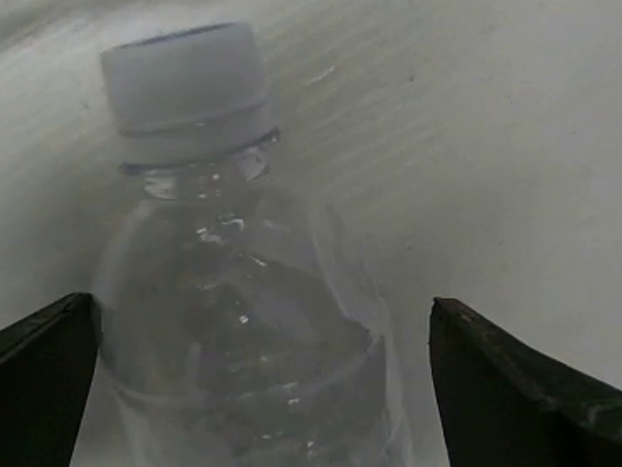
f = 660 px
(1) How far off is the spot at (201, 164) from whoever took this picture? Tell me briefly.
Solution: 15.7cm from the camera.
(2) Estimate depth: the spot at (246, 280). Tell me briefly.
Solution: Roughly 16.0cm.
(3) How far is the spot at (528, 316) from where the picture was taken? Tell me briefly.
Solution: Roughly 19.9cm.
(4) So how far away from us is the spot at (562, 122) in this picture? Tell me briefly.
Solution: Depth: 18.1cm.
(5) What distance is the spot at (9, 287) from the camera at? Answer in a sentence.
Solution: It's roughly 16.4cm from the lens.
